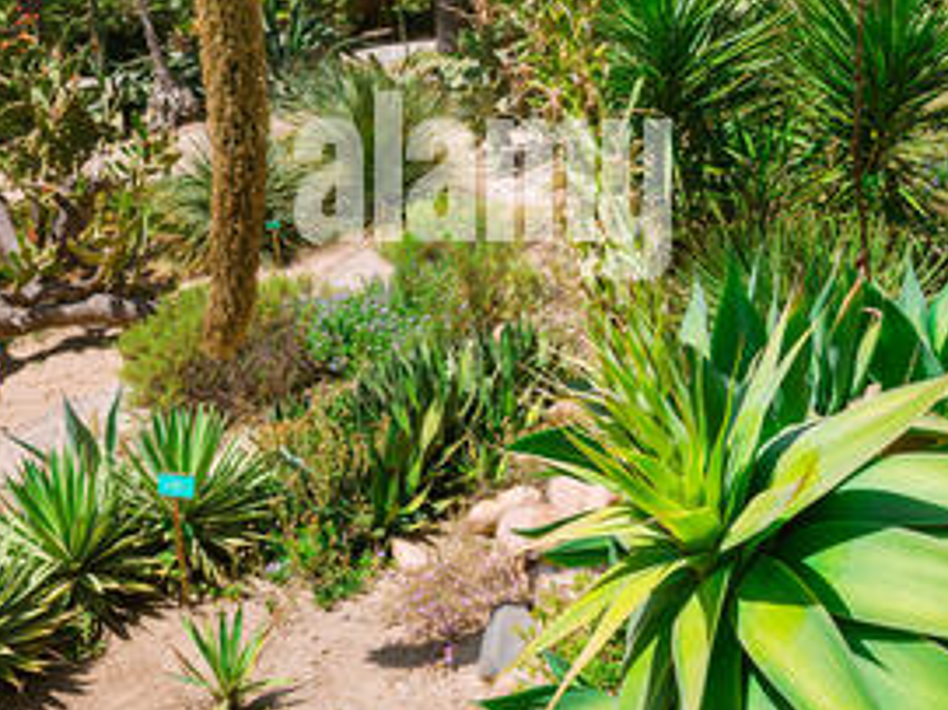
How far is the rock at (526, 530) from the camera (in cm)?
431.2
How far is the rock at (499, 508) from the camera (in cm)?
455.1
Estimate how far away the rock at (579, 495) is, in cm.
439.6
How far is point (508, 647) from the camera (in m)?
3.627
